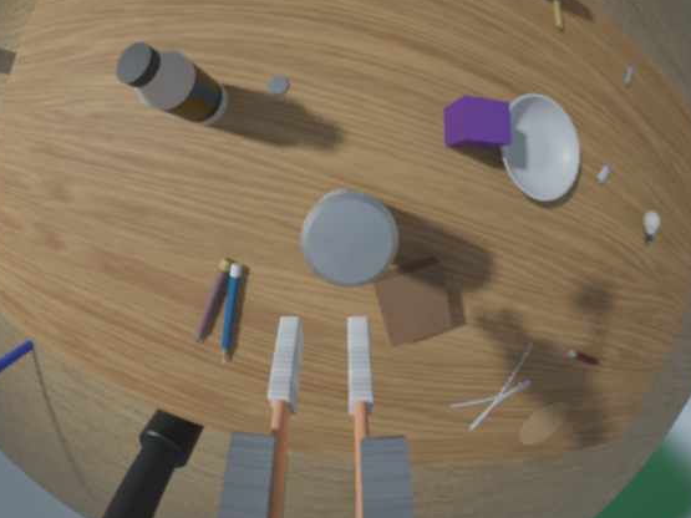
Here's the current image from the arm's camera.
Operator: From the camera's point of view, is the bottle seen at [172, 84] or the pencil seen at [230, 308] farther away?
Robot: the pencil
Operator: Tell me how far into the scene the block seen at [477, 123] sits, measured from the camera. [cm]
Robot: 21.7cm
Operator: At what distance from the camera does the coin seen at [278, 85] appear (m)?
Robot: 0.251m
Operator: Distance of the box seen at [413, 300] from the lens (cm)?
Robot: 28.0cm
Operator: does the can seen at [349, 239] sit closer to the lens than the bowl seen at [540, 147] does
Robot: yes
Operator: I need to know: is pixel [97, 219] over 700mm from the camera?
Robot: no
